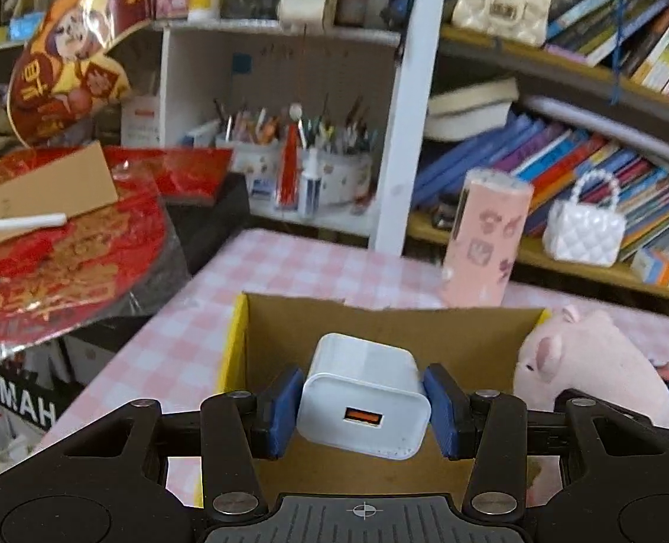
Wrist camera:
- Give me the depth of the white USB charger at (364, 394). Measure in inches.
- Around 4.8 inches.
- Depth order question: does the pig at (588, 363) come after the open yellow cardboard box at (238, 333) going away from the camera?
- No.
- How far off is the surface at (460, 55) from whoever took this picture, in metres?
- Around 0.594 metres.
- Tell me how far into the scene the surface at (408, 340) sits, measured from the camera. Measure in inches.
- Around 12.7 inches.
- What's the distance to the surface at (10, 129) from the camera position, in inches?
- Around 29.8 inches.
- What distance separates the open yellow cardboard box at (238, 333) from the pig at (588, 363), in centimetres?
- Around 20.2 centimetres.
